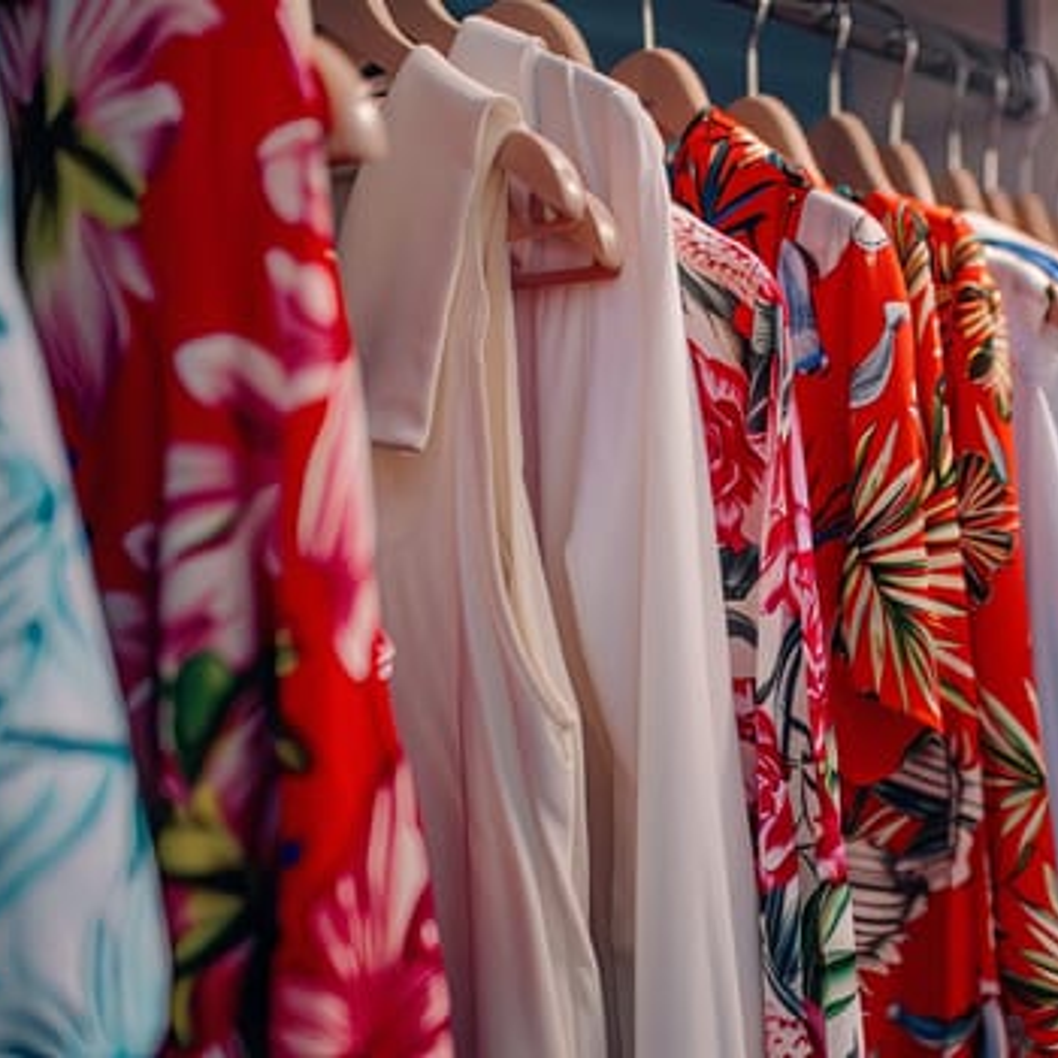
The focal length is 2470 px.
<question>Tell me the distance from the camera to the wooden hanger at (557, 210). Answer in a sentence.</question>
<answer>The wooden hanger at (557, 210) sits about 1.69 m away.</answer>
